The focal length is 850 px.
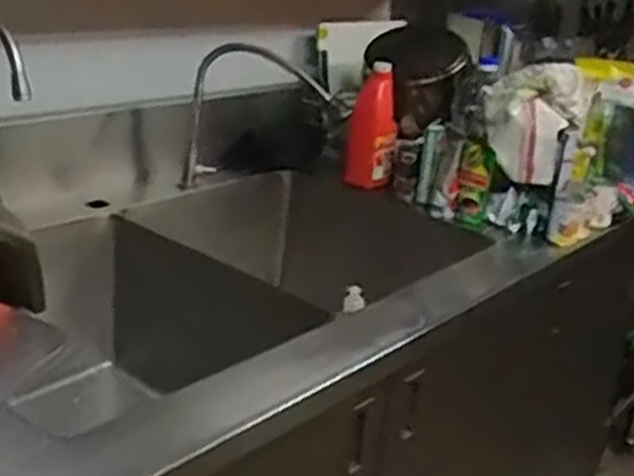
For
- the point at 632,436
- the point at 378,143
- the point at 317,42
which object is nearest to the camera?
the point at 378,143

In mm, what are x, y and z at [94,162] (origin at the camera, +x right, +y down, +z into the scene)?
(-431, -145, 1653)

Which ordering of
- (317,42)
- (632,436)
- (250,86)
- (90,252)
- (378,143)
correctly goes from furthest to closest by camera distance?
(632,436) > (317,42) > (378,143) > (250,86) > (90,252)

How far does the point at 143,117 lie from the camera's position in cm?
165.9

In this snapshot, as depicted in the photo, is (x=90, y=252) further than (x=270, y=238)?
No

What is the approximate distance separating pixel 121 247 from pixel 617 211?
0.930 metres

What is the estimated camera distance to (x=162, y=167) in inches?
67.48

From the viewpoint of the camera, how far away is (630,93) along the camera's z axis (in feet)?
6.158

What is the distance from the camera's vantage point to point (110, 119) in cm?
164.0

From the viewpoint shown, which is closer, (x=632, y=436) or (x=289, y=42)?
(x=289, y=42)

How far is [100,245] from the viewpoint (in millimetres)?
1382

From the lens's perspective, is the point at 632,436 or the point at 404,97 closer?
the point at 404,97

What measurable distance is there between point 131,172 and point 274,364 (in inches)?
29.48

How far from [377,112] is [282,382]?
2.506ft

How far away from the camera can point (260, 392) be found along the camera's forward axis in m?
1.089

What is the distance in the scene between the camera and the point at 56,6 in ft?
5.195

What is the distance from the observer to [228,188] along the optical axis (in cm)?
166.5

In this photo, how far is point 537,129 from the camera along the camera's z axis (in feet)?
5.095

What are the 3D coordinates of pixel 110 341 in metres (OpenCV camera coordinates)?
(-0.349, 0.174, 1.439)

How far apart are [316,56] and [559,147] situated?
655 millimetres

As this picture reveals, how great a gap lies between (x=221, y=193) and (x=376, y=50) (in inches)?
23.50

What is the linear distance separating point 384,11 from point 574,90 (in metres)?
0.567

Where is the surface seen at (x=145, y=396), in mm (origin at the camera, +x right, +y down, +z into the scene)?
(-297, 273, 1477)
